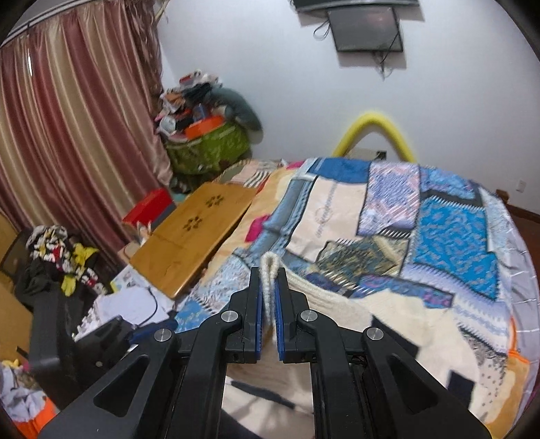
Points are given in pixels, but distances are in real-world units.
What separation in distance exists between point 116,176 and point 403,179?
5.573ft

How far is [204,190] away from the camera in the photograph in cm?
93.4

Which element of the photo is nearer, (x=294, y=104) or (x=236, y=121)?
(x=294, y=104)

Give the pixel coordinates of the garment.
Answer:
(339, 311)

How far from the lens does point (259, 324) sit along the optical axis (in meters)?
0.078

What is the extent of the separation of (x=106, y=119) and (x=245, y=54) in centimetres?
114.3

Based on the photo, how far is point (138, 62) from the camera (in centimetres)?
120.6

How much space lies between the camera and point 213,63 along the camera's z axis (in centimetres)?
133.8

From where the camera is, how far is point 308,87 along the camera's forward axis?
119.6 cm

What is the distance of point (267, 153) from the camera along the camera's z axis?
1737mm

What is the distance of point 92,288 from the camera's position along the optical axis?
79.5 centimetres

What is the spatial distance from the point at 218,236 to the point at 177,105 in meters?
1.446

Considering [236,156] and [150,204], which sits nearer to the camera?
[150,204]

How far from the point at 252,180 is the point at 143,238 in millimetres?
550

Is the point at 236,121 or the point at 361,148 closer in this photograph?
the point at 361,148

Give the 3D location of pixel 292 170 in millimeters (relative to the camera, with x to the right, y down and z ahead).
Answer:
(79, -173, 743)

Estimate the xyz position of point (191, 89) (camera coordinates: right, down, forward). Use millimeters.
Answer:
(-574, -963, 1285)

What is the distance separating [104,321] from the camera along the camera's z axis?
447 mm
